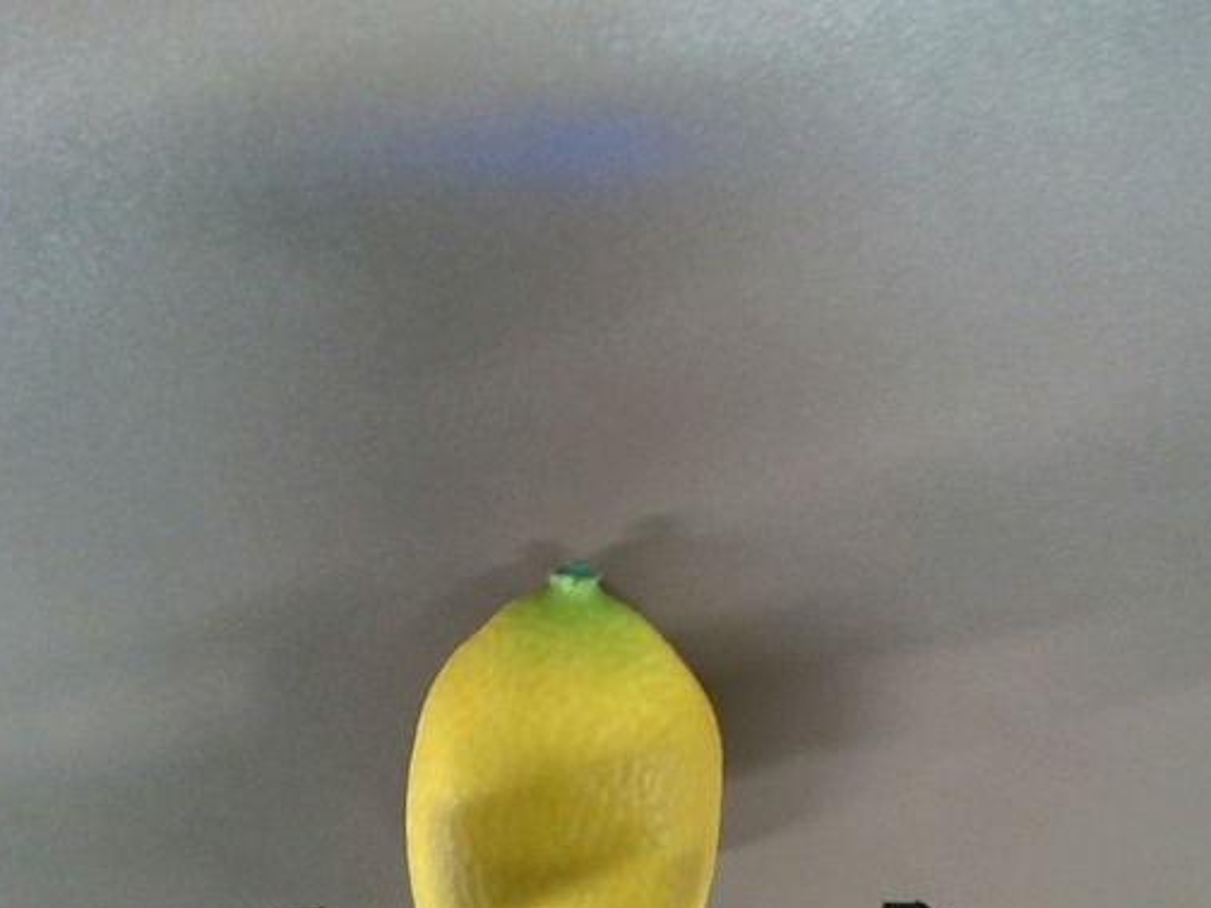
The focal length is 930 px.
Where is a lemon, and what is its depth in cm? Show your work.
Position in the image: (565, 762)
Edge pixels: (409, 790), (722, 790)
Span in the image = 722 − 409 = 313 px
Actual span ≈ 6.0 cm
Distance = focal length × actual span / span in the image = 930 × 6.0 / 313 = 17.8 cm
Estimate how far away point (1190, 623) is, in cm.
20.3
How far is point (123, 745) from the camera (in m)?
0.23
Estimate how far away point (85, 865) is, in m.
0.25
